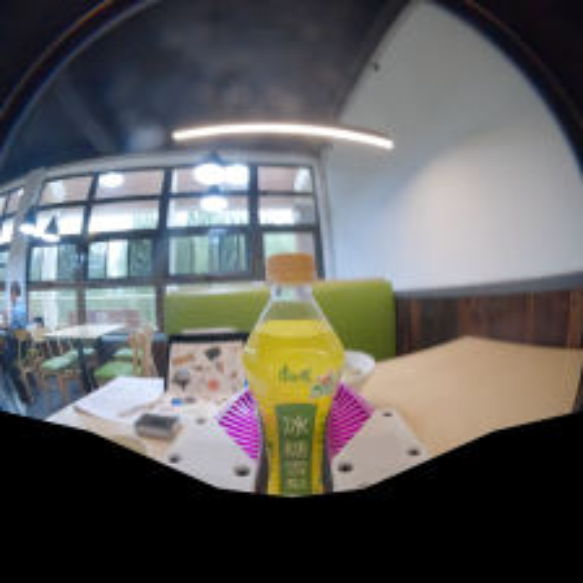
Am I right that the phone at column 157, row 422 is closer to the camera than the green bench at column 222, row 318, or not? (yes/no) Yes
Am I right that pixel column 448, row 378 is closer to the camera than pixel column 344, row 342, or not? (yes/no) Yes
Am I right that pixel column 123, row 316 is closer to the camera than pixel column 485, row 313, or not? (yes/no) No
Am I right that pixel column 248, row 173 is closer to the camera than pixel column 474, row 258, or not? (yes/no) No
